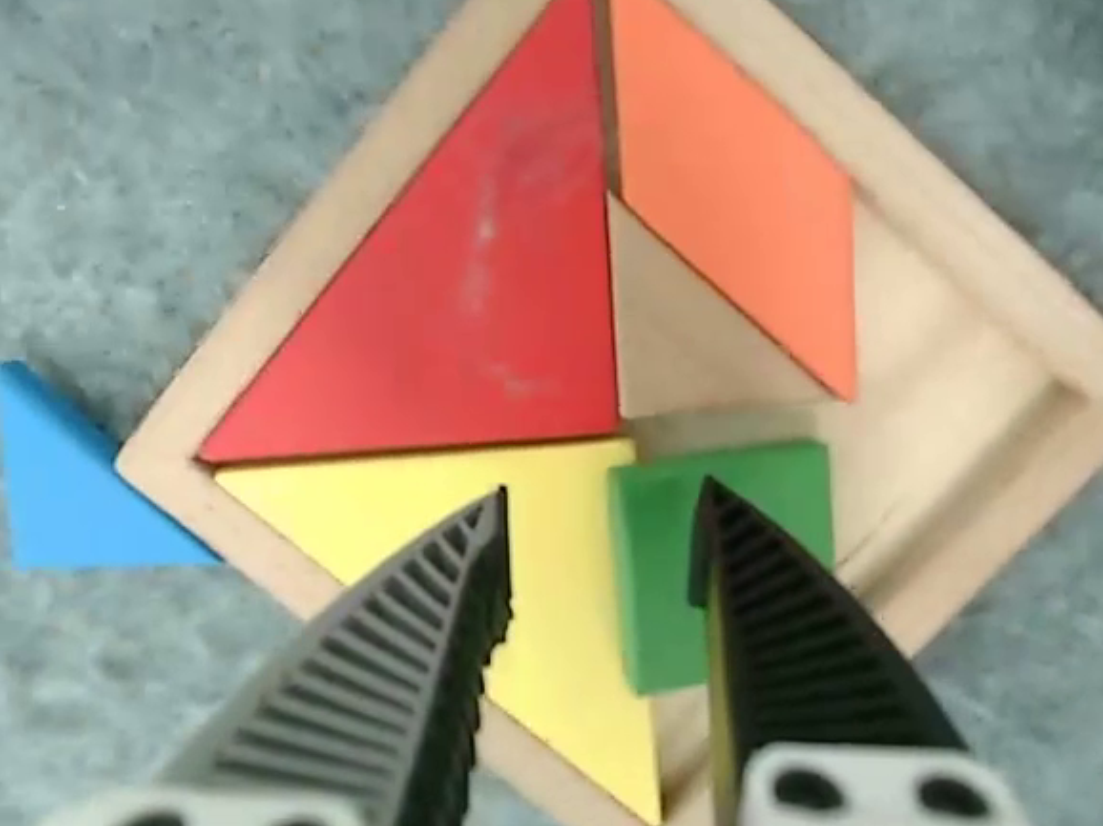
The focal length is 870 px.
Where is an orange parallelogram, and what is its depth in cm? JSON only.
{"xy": [733, 170], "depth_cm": 12.5}
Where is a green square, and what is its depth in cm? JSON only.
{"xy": [665, 561], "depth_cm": 13.1}
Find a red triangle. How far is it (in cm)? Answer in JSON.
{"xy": [472, 271], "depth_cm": 13.0}
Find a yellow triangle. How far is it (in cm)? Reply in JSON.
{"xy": [550, 588], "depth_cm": 13.8}
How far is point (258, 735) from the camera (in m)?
0.082
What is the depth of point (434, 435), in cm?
13.4
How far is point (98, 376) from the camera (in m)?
0.147
